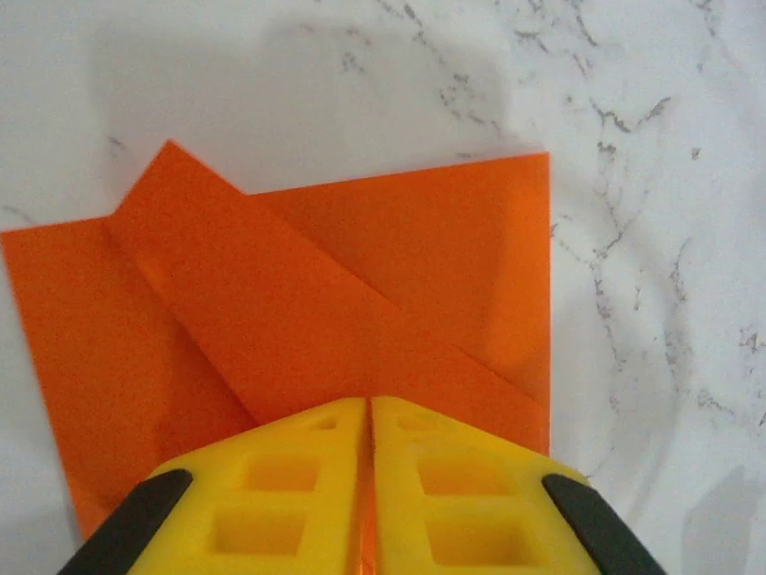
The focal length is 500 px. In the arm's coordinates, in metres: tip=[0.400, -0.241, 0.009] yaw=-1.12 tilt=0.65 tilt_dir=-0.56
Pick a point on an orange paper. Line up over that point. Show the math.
Orange paper: at (406, 291)
Spot straight below the gripper: (366, 422)
Error right in the picture ≈ 0.007 m
Error up in the picture ≈ 0.026 m
Picture right, in the arm's axes = (cos(yaw), sin(yaw)) = (cos(-1.12), sin(-1.12)) = (0.436, -0.900)
Picture up, in the arm's axes = (-sin(yaw), cos(yaw)) = (0.900, 0.436)
Move = error right × picture right + error up × picture up = 0.007 × (0.436, -0.900) + 0.026 × (0.900, 0.436) = (0.026, 0.005) m
Goal = tip + move = (0.400, -0.241) + (0.026, 0.005) = (0.426, -0.236) m
Length of the move = √(0.026² + 0.005²) = 0.026 m
Already lined up (within 0.02 m)? 0.026 ≥ 0.02, so no
